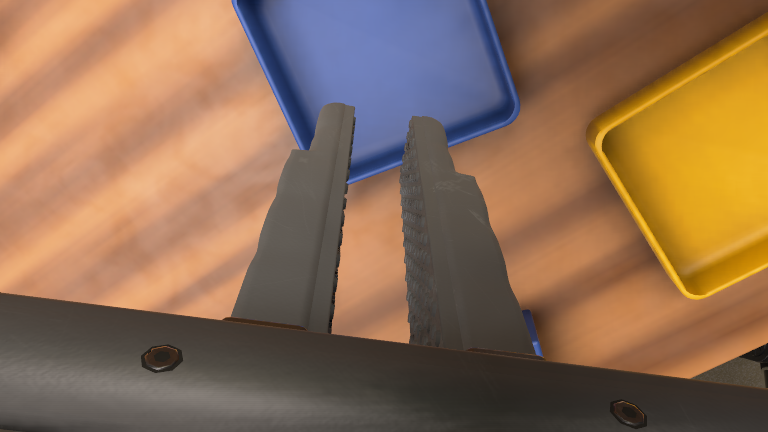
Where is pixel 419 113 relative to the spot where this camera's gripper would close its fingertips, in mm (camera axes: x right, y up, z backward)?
(21, 28, -105)

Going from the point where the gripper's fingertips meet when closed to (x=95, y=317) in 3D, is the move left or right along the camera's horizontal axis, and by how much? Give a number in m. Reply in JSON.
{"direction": "left", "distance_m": 0.035}

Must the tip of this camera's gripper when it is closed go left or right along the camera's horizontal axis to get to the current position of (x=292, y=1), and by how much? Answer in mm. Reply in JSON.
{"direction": "left", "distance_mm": 44}

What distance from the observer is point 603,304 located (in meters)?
0.345

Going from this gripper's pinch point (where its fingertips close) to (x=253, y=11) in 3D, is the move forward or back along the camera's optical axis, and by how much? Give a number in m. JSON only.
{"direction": "forward", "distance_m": 0.089}

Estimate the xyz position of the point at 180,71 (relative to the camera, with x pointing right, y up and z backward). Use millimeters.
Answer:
(-109, 78, -318)

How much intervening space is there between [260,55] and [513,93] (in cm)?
12.2

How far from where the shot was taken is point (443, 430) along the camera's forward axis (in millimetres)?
68

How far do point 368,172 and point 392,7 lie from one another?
3.25 inches

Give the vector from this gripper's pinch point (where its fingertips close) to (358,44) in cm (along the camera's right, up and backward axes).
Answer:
(-1.1, 6.2, -9.5)

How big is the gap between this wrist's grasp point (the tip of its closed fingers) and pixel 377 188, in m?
0.126

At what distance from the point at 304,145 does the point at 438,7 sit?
0.095 m

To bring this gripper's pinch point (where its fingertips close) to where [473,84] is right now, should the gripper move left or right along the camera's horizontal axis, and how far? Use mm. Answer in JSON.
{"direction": "right", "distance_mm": 48}

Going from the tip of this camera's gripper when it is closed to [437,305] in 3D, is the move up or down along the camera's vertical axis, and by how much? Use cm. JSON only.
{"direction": "down", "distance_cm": 4.2}

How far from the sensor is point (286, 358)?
0.244 feet

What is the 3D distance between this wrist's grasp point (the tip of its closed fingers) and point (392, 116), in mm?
110

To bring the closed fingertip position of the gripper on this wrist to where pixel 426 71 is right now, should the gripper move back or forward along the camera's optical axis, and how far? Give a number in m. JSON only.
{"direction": "forward", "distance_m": 0.097}

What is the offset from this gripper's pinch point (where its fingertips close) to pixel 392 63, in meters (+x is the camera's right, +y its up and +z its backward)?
(0.006, 0.053, -0.097)

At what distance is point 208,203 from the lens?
34.5 centimetres

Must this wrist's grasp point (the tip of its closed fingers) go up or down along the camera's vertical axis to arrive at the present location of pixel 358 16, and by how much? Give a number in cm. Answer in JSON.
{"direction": "up", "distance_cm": 7.4}
